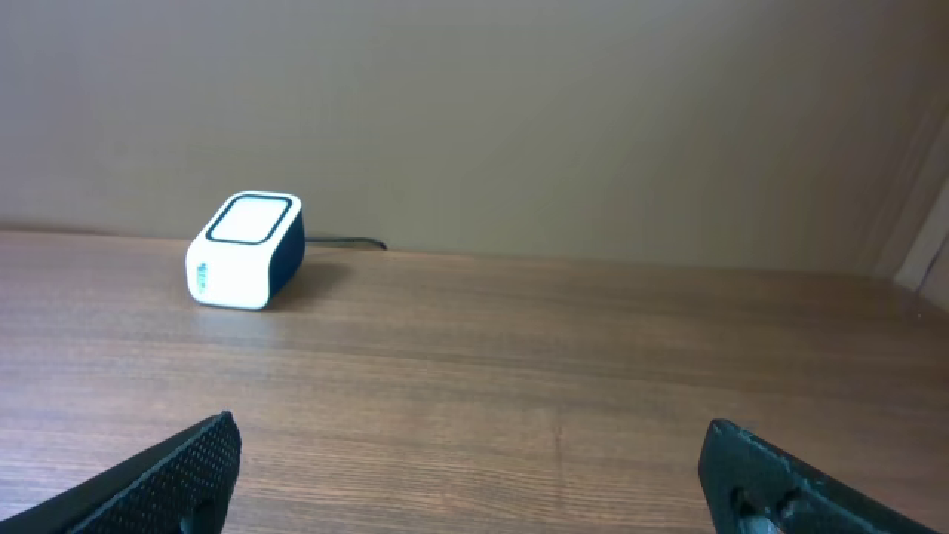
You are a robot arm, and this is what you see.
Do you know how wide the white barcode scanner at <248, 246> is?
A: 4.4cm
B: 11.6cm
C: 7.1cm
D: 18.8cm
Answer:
B
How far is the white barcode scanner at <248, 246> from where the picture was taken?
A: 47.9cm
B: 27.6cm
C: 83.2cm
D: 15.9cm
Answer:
A
